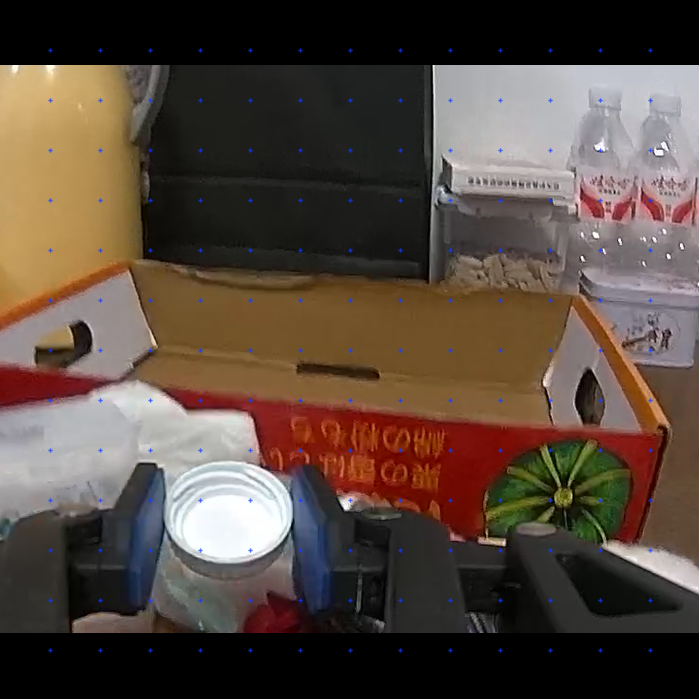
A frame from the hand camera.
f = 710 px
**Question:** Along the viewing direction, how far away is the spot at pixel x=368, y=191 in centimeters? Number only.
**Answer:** 58.8

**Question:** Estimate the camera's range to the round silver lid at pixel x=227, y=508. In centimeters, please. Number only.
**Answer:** 13.0

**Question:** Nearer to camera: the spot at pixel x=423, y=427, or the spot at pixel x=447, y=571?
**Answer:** spot at pixel x=447, y=571

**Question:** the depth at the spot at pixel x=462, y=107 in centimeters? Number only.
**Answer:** 66.3

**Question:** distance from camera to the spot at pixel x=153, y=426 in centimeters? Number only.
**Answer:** 23.9

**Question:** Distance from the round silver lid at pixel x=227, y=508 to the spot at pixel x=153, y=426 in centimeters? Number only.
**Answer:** 11.8

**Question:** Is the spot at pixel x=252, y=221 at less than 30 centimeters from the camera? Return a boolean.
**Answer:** false

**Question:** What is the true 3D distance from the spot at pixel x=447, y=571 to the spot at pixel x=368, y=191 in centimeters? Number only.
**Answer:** 52.9

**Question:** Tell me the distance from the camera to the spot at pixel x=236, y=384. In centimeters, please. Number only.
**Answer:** 47.3

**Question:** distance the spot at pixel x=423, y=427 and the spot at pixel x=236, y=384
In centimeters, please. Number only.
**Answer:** 23.5

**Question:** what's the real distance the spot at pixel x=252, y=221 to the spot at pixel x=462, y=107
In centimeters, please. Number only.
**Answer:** 23.9

